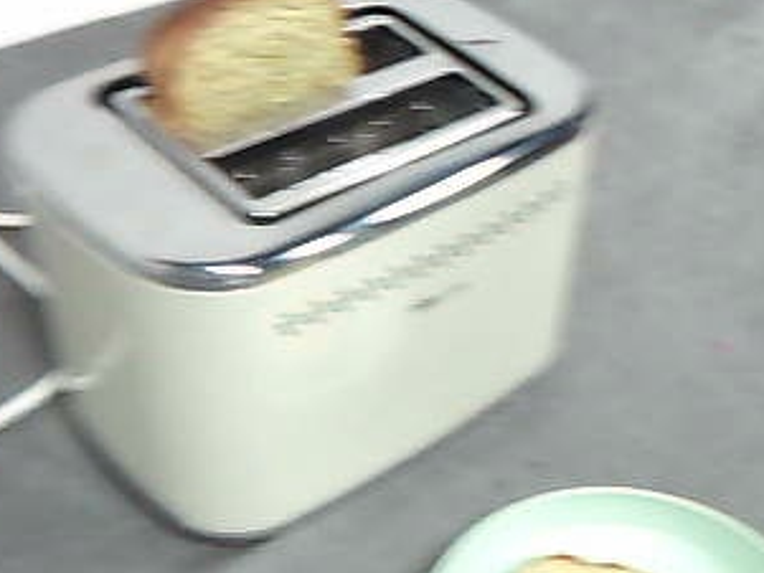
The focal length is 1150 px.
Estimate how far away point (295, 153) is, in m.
0.483
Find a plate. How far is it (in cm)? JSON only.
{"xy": [673, 538], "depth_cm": 58.5}
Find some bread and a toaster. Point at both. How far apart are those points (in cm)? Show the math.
Bread: pixel (257, 49), depth ~ 50.0 cm
Toaster: pixel (285, 305), depth ~ 45.1 cm
Offset across the image ~ 11.7 cm
Depth offset = 50.0 - 45.1 = 4.9 cm
Distance = sqrt(offset across the image**2 + depth offset**2) = sqrt(11.7**2 + 4.9**2) = 12.7 cm
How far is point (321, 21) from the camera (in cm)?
51.6
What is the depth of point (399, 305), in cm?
50.0
